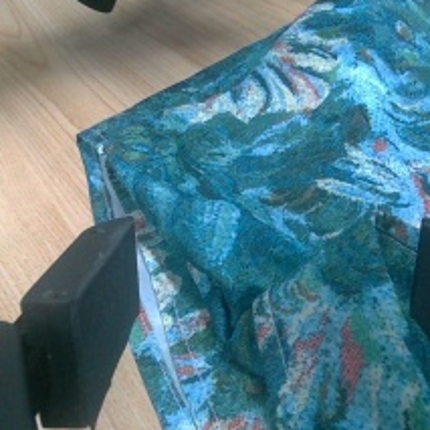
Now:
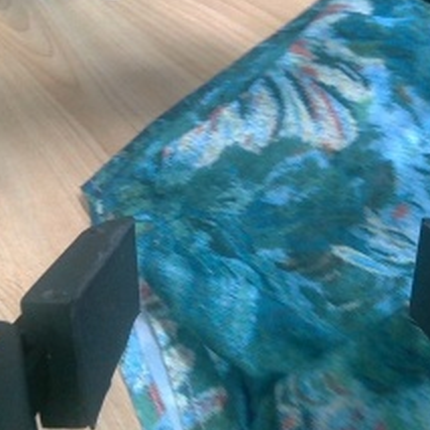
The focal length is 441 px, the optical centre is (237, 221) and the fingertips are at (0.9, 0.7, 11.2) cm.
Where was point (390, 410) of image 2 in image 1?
[355, 310]
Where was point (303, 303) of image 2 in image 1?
[287, 233]
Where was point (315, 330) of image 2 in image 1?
[294, 247]
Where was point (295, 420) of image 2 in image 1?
[269, 329]
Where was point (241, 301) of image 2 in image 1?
[222, 219]
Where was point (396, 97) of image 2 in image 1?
[360, 57]
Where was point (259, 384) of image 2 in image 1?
[237, 296]
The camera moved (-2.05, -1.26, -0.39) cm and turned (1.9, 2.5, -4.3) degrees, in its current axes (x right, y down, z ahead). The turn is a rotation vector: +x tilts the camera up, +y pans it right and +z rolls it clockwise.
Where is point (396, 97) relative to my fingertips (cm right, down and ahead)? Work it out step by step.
Same point in image 1: (360, 57)
Lens distortion: small
Corrected for the turn = (360, 57) rotated by (-1.9, -2.5, 4.3) degrees = (349, 84)
Disparity in x = 349 - 396 = -47 px
Pixels from centre = 349 - 237 = 112 px
Depth = (focal length · move right - pixels from centre · move ahead) / disparity = (441 · (-2.05) - 112 · (-0.39)) / (-47) = (-904.05 - (-43.68)) / (-47) = -860.37 / (-47) = 18.3 cm
Right of the camera = (x - centre x) · depth / focal length = (396 - 237) · 18.3 / 441 = 6.6 cm
Down from the camera = (y - centre y) · depth / focal length = (97 - 221) · 18.3 / 441 = -5.1 cm
From the fingertips = (right, down, depth) - fingertips = (6.6, -5.1, 18.3) - (0.9, 0.7, 11.2) = (5.7, -5.8, 7.1) cm
Is that point where the fingertips would close? no
